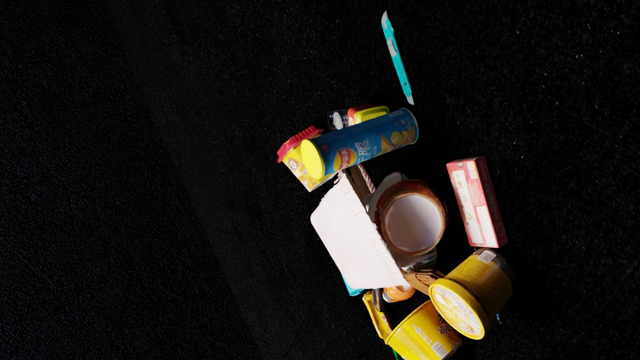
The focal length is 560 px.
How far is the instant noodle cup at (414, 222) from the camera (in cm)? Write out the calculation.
Edges: (410, 179), (411, 256)
Physical size across the line of sight ≈ 13.7 cm
Size in the image = √((411 − 410)² + (256 − 179)²) = 77 px
Depth = focal length × physical size / size in the image = 560 × 13.7 / 77 = 99.6 cm
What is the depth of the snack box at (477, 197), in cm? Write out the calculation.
Edges: (464, 159), (490, 247)
Physical size across the line of sight ≈ 15.5 cm
Size in the image = √((490 − 464)² + (247 − 159)²) = 92 px
Depth = focal length × physical size / size in the image = 560 × 15.5 / 92 = 94.3 cm
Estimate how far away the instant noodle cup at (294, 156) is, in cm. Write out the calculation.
Edges: (291, 136), (322, 184)
Physical size across the line of sight ≈ 13.8 cm
Size in the image = √((322 − 291)² + (184 − 136)²) = 57 px
Depth = focal length × physical size / size in the image = 560 × 13.8 / 57 = 135.6 cm
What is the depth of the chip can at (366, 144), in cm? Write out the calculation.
Edges: (302, 163), (418, 125)
Physical size across the line of sight ≈ 21.7 cm
Size in the image = √((418 − 302)² + (163 − 125)²) = 122 px
Depth = focal length × physical size / size in the image = 560 × 21.7 / 122 = 99.6 cm
